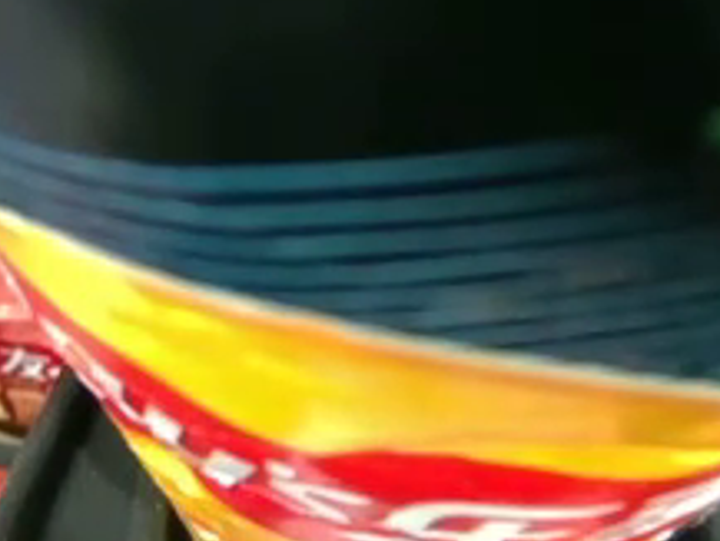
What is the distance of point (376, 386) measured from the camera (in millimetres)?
55

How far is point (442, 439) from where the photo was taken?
5.9 cm

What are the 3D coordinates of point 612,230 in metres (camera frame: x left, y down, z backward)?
(-0.010, -0.002, -0.045)

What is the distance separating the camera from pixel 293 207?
1.77 inches

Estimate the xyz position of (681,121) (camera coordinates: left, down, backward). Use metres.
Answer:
(-0.012, -0.005, -0.040)

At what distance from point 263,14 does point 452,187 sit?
0.42 inches

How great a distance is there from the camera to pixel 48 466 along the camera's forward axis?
0.299 ft

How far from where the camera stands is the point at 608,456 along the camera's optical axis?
0.061m

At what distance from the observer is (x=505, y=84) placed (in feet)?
0.129

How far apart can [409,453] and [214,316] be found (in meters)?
0.015

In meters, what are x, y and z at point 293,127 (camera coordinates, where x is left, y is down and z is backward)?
(0.003, -0.005, -0.041)

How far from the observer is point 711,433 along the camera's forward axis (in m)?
0.060

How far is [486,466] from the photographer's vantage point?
0.203 feet

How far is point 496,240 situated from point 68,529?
5.6cm

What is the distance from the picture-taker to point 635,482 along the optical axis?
6.5 centimetres
